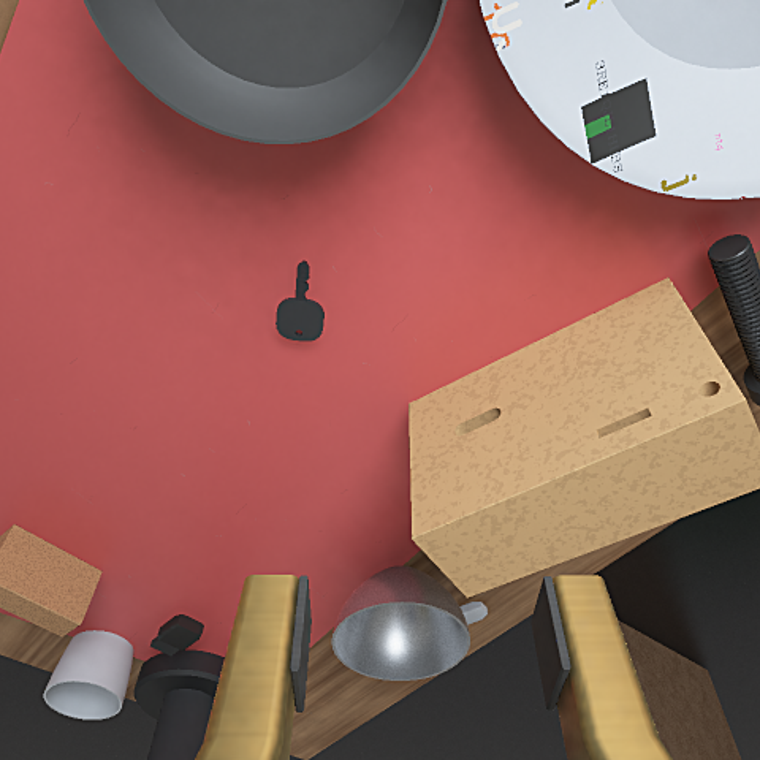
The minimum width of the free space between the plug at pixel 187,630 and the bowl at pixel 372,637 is 5 in.
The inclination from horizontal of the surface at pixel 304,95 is 53 degrees.
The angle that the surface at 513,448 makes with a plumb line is 0 degrees.
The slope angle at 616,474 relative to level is 0 degrees.
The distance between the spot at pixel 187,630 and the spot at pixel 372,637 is 6 in.
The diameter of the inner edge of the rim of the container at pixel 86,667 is 2 in.
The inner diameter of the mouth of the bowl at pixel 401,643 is 4 in.
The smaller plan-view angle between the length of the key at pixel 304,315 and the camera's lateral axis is 83 degrees.
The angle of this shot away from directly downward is 37 degrees.
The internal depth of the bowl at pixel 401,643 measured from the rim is 2 in.
